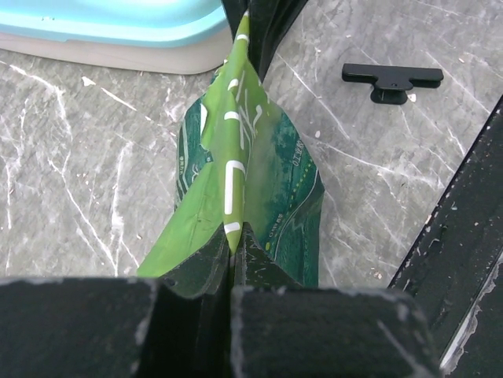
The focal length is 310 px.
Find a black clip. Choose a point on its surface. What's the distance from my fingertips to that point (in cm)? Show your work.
Where the fingertips would meet: at (238, 227), depth ≈ 14.9 cm
Black clip: at (390, 80), depth ≈ 31.3 cm
Ahead = object depth - fingertip depth = 31.3 - 14.9 = 16.4 cm
Right of the fingertips ≈ 14.9 cm
Down from the fingertips ≈ -13.1 cm
Total distance = sqrt(ahead^2 + right^2 + down^2) = sqrt(16.4^2 + 14.9^2 + (-13.1)^2) = 25.7 cm
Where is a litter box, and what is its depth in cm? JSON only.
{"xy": [156, 35], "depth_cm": 27.1}
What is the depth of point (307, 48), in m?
0.35
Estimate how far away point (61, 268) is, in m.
0.33
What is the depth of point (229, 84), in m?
0.14
